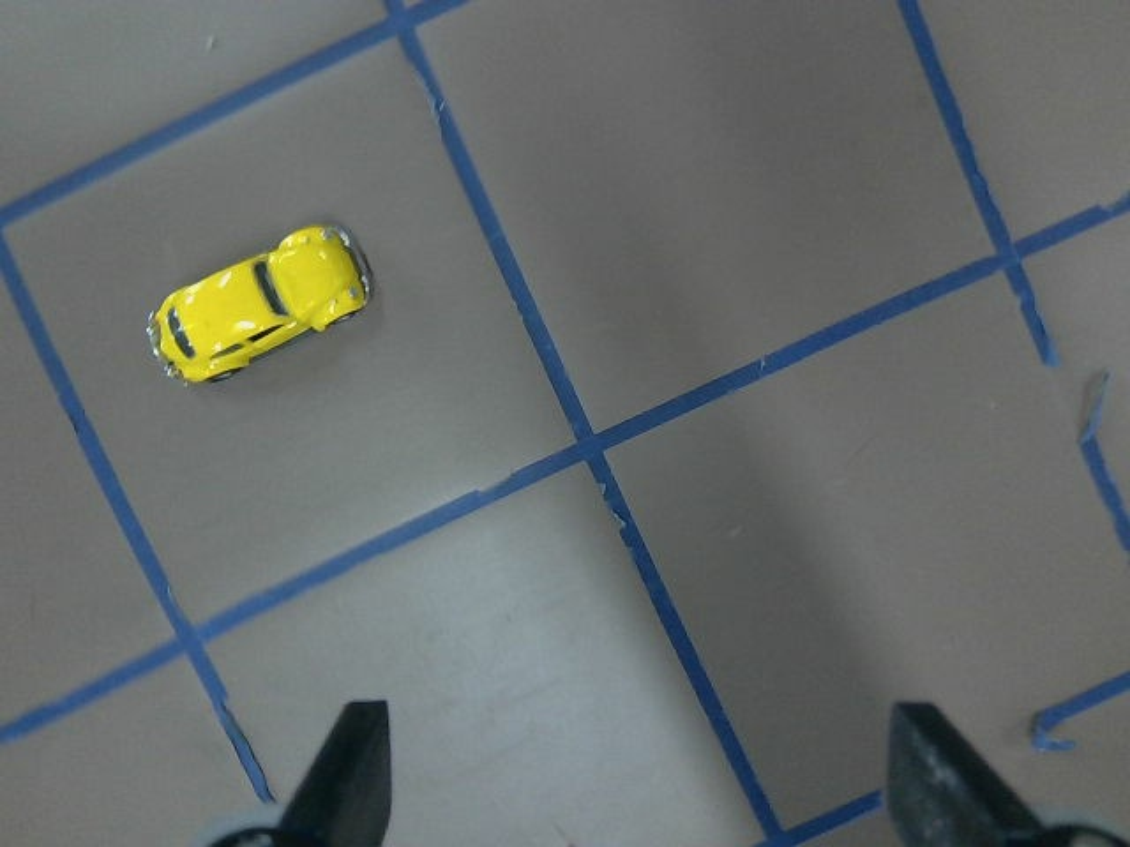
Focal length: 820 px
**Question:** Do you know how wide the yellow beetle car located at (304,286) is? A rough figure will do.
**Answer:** 42 mm

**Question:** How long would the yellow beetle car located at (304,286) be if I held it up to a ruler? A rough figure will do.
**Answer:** 114 mm

